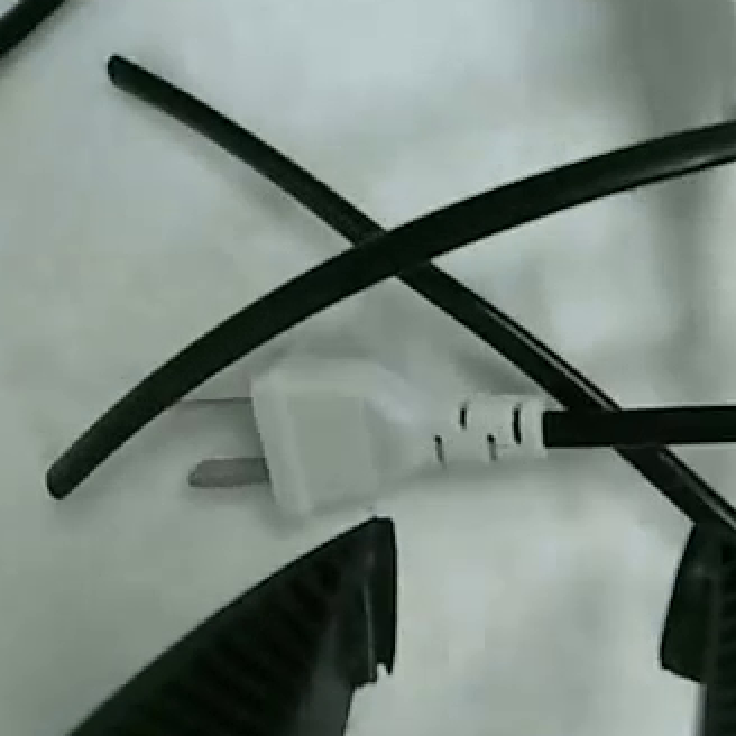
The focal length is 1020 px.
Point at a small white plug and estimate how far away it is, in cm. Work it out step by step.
Pixel: (346, 427)
Edge pixels: (258, 432), (544, 454)
Size in the image = sqrt((544 - 258)^2 + (454 - 432)^2) = 287 px
Physical size: about 4.3 cm
Distance from the camera = focal length * physical size / size in the image = 1020 * 4.3 / 287 = 15.3 cm
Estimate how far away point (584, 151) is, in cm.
13.9
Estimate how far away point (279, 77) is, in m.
0.147
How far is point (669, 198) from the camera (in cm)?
13.7
